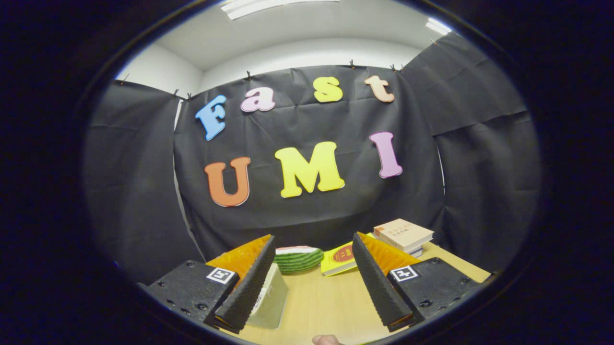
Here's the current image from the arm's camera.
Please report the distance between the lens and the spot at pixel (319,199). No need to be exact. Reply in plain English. The spot at pixel (319,199) is at a depth of 76 centimeters.
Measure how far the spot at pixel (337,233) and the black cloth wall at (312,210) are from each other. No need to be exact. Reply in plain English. The direct distance between the spot at pixel (337,233) and the black cloth wall at (312,210) works out to 21 centimeters.
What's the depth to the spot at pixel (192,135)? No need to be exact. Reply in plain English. The z-distance from the camera to the spot at pixel (192,135) is 76 centimeters.
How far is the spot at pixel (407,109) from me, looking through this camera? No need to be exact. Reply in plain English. In camera coordinates, the spot at pixel (407,109) has a depth of 79 centimeters.
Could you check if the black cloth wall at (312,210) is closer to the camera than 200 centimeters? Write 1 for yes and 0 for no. 1
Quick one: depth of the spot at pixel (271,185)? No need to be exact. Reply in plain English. The range from the camera to the spot at pixel (271,185) is 76 centimeters.
